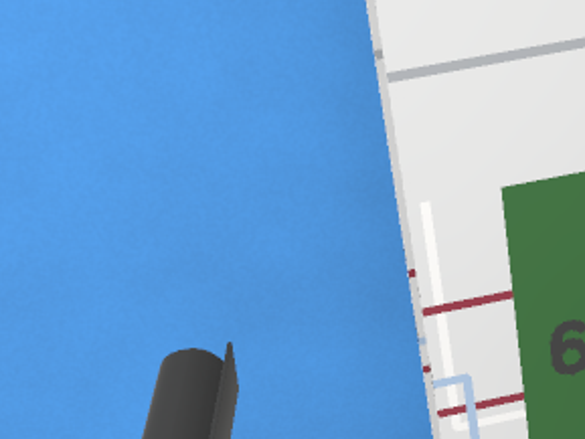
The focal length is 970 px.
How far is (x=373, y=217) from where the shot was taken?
156 mm

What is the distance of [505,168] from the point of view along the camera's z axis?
0.14 metres

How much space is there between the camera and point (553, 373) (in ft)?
0.50

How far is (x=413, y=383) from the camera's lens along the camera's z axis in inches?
6.64

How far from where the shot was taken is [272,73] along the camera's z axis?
145 millimetres

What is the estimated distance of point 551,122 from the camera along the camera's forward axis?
13.6 centimetres

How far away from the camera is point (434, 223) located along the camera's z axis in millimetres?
141

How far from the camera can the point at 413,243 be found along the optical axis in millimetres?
142

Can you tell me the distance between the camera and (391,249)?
158mm
